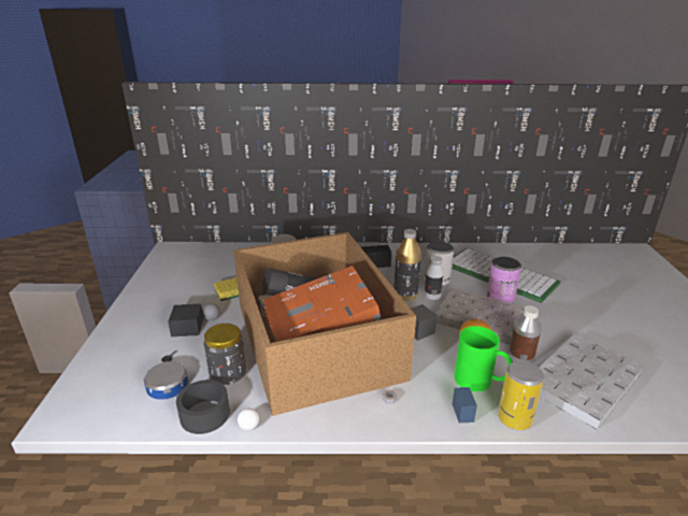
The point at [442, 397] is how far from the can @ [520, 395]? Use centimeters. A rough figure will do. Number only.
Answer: 17
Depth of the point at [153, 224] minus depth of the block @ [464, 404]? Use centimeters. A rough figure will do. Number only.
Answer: 66
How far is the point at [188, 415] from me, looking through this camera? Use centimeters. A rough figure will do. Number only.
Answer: 92
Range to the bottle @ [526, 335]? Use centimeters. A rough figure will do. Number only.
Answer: 107
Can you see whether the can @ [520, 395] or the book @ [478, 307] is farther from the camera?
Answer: book
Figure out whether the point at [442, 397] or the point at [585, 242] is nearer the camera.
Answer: point at [442, 397]
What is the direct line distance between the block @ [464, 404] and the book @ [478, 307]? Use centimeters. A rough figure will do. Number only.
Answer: 37
